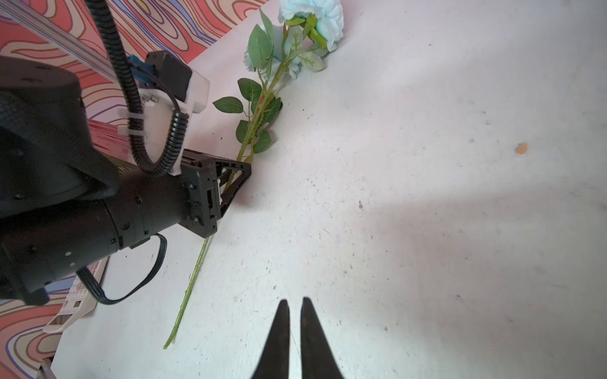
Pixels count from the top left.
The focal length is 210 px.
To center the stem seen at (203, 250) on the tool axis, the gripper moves 0.115 m to the left and 0.110 m down.
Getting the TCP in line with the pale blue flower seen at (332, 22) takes 0.049 m to the right and 0.136 m up.
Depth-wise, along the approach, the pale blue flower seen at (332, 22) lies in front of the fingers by 0.226 m.
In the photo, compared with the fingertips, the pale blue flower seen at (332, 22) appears higher.
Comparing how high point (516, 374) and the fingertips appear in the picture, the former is lower.
